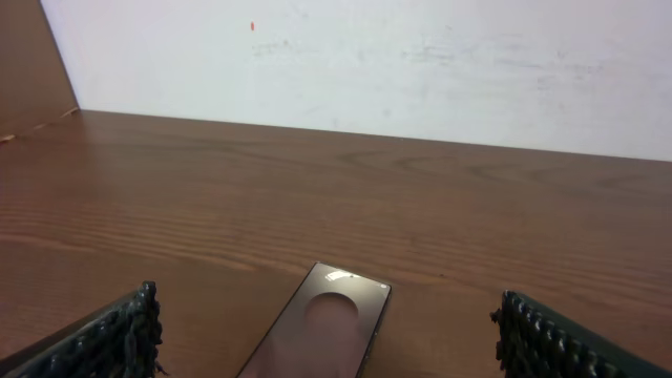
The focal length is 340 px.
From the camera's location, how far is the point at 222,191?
43.7 cm

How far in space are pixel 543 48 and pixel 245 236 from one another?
0.521 m

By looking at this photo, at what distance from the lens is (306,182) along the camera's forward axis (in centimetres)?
46.8

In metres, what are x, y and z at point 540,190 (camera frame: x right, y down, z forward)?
(0.286, 0.001, 0.480)

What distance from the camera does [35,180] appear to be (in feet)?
1.429

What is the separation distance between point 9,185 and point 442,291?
0.527 m

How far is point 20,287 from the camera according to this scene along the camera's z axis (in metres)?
0.295

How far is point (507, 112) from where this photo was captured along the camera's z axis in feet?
1.899

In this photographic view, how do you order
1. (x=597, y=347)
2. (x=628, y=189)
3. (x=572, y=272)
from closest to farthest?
(x=597, y=347) < (x=572, y=272) < (x=628, y=189)

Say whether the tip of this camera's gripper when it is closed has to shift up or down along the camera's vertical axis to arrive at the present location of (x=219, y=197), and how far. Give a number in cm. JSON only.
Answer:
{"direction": "up", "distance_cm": 2.4}

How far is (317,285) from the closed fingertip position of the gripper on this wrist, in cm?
21.7

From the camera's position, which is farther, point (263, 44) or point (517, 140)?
point (517, 140)

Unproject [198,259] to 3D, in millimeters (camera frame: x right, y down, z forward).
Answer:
(-137, 69, 335)

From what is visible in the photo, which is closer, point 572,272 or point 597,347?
point 597,347

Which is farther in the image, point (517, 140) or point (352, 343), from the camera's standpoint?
point (517, 140)

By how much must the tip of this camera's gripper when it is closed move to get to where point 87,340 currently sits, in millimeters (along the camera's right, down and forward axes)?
(-49, -4, -28)

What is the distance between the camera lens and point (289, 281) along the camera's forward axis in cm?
31.8

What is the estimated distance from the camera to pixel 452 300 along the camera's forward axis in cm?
30.8

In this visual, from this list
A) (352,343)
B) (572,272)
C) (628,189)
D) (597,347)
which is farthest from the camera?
(628,189)

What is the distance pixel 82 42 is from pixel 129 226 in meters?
0.415

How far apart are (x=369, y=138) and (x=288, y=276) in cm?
34.5

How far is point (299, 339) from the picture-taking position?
0.259 meters

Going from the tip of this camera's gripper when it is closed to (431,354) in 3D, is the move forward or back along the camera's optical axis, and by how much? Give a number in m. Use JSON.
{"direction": "forward", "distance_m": 0.169}

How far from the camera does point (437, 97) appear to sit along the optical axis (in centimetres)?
57.1

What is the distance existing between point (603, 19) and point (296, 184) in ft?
1.678

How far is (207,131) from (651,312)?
0.622 meters

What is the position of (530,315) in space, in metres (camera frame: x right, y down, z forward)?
(0.046, 0.030, 0.082)
